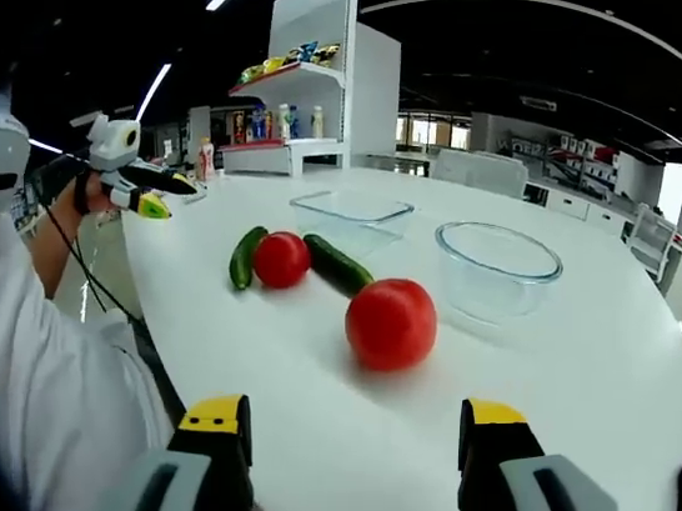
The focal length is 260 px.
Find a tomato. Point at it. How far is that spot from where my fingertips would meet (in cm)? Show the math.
Where the fingertips would meet: pixel (380, 381), depth ≈ 12.8 cm
Tomato: pixel (391, 324), depth ≈ 17.9 cm
Ahead = object depth − fingertip depth = 17.9 − 12.8 = 5.1 cm
Right of the fingertips ≈ 1.2 cm
Down from the fingertips ≈ -2.0 cm
Total distance = √(ahead² + right² + down²) = √(5.1² + 1.2² + (-2.0)²) = 5.6 cm
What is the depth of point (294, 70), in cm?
89.3
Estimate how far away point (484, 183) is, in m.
1.092
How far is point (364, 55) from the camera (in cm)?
232.8
